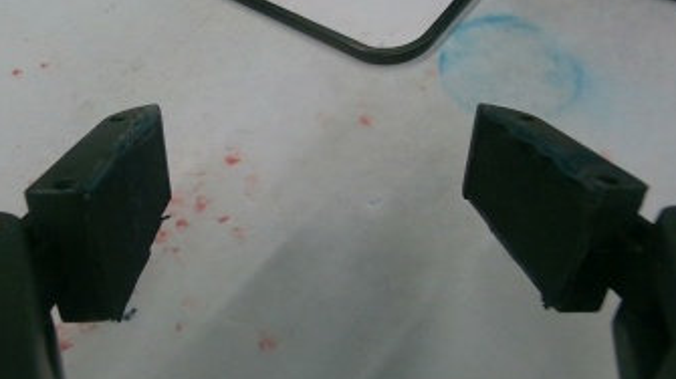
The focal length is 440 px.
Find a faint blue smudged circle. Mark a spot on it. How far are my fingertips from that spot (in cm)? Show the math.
Where the fingertips would meet: at (314, 142), depth ≈ 10.8 cm
Faint blue smudged circle: at (507, 67), depth ≈ 14.8 cm
Ahead = object depth - fingertip depth = 14.8 - 10.8 = 4.0 cm
Right of the fingertips ≈ 6.7 cm
Down from the fingertips ≈ -2.7 cm
Straight-line distance = √(ahead² + right² + down²) = √(4.0² + 6.7² + (-2.7)²) = 8.3 cm
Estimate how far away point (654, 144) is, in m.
0.126
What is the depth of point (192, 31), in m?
0.180
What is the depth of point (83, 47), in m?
0.184
